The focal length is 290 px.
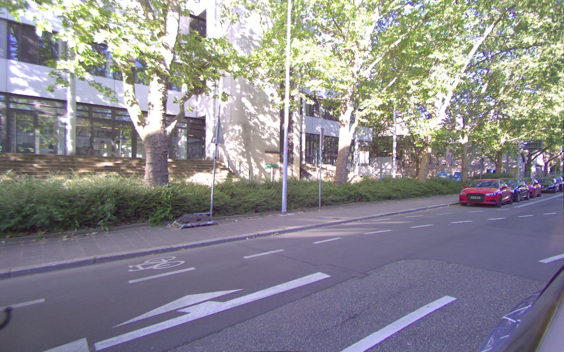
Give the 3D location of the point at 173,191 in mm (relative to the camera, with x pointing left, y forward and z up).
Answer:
(3015, 8409, -523)

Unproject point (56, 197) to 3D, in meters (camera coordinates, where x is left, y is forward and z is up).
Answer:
(5.23, 6.86, -0.57)

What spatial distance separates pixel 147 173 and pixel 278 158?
43.1 ft

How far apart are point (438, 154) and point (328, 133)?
28.2 meters

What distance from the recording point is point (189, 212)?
8562mm

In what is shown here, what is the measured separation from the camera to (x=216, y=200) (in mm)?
9204

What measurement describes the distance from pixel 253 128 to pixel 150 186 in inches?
467

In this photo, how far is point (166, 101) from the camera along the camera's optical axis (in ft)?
28.7

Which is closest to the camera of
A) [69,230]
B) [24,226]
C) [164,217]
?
[24,226]

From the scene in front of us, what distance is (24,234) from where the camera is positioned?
6.20m

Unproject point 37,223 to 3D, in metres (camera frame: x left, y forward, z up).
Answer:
(5.17, 6.27, -1.06)

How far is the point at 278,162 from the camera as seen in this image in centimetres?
2103

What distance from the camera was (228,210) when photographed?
9484 millimetres

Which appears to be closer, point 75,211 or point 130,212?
point 75,211

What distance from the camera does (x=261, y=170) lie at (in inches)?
790

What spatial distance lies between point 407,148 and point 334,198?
4106 centimetres

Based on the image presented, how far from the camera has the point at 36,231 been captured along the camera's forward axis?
6438mm

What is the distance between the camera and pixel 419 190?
18166mm

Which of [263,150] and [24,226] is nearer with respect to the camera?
[24,226]

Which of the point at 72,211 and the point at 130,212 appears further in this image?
the point at 130,212

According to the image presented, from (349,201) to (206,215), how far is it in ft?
24.5

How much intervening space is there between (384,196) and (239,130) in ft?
32.0

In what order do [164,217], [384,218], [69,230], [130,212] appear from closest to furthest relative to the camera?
[69,230] → [130,212] → [164,217] → [384,218]
